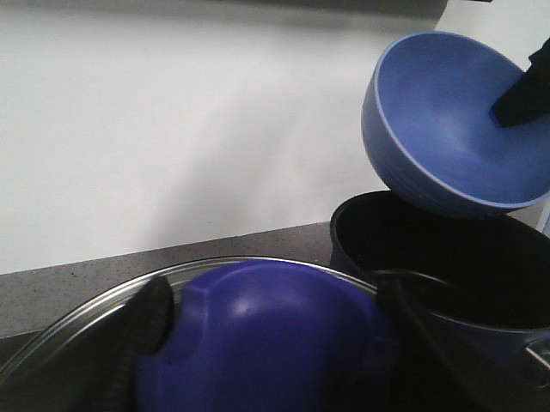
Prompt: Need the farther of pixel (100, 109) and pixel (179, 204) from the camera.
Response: pixel (179, 204)

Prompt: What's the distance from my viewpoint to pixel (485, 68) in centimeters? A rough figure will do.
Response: about 35 cm

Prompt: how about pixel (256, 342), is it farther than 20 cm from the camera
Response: nope

